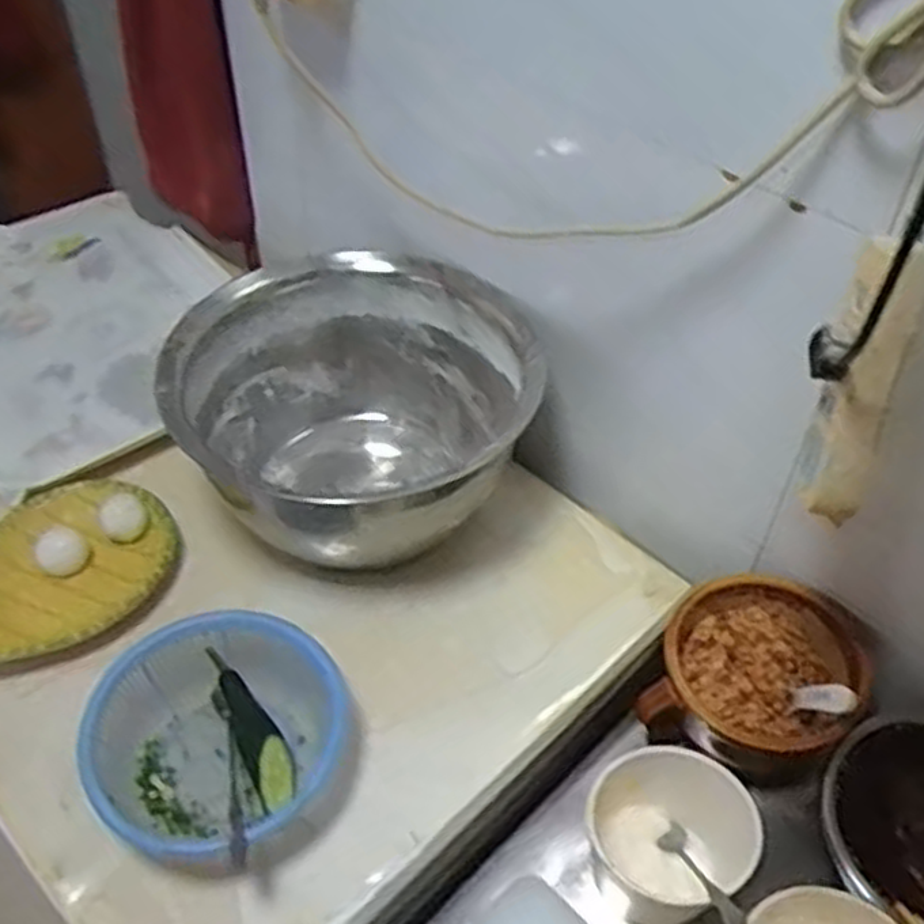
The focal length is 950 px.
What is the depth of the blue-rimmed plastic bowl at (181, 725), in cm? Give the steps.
Edges: (76, 740), (354, 740)
Real size ≈ 20.0 cm
Size in the image = 354 - 76 = 278 px
Distance from the camera = focal length · real size / size in the image = 950 · 20.0 / 278 = 68.3 cm
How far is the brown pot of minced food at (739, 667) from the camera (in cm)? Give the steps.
Edges: (663, 631), (864, 717)
Real size ≈ 17.6 cm
Size in the image = √((864 - 663)² + (717 - 631)²) = 219 px
Distance from the camera = focal length · real size / size in the image = 950 · 17.6 / 219 = 76.3 cm
